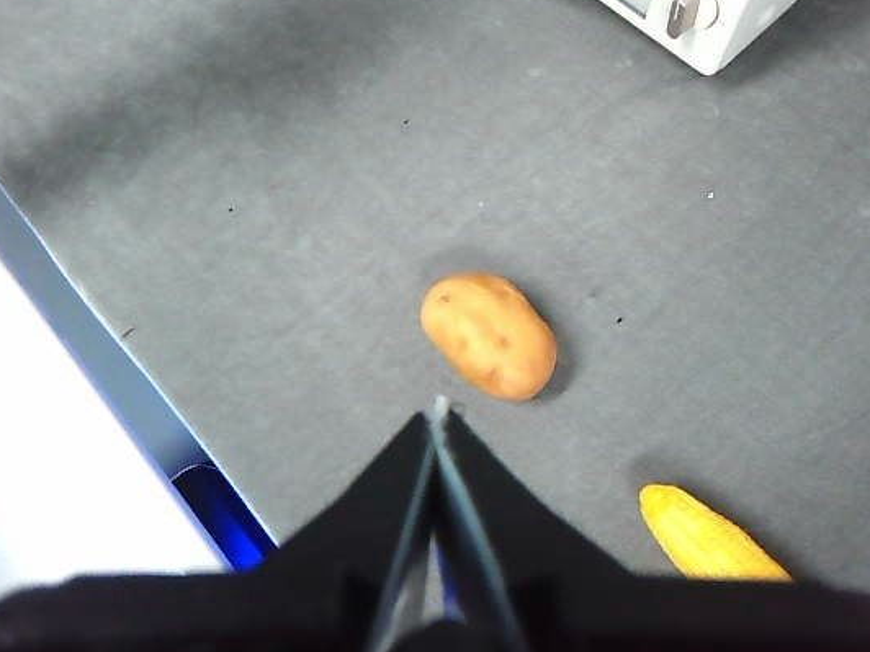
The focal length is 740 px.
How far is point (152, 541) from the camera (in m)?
0.442
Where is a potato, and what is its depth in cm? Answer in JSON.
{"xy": [478, 317], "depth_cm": 43.6}
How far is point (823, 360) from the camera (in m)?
0.472
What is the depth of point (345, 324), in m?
0.494
